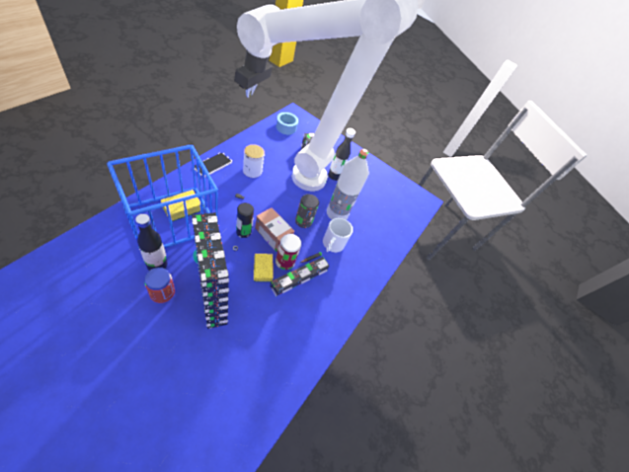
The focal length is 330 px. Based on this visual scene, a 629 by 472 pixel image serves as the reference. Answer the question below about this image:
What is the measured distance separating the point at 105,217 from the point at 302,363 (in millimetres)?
779

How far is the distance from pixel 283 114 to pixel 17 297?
1153mm

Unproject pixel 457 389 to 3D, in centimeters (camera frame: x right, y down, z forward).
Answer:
(71.6, 76.7, 167.1)

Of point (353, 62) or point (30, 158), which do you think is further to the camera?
point (30, 158)

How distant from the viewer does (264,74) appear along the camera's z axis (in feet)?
3.921

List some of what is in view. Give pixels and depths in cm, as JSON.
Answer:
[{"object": "box", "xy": [298, 275], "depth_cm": 106.9}, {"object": "mug", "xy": [340, 230], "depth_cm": 121.9}, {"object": "bottle", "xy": [341, 156], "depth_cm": 130.3}]

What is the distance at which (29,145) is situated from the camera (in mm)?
1941

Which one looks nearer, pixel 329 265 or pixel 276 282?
pixel 276 282

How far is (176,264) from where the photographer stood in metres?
1.040

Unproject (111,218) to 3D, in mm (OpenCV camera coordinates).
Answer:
(-658, -56, 1079)

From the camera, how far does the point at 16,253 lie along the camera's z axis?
1578 millimetres

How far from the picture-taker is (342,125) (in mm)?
1108

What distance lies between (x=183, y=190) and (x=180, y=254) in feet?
0.838

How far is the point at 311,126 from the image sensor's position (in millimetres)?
1581

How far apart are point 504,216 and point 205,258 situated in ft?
7.993

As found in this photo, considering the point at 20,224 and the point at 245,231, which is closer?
the point at 245,231

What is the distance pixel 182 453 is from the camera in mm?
776

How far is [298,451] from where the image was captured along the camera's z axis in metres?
1.374
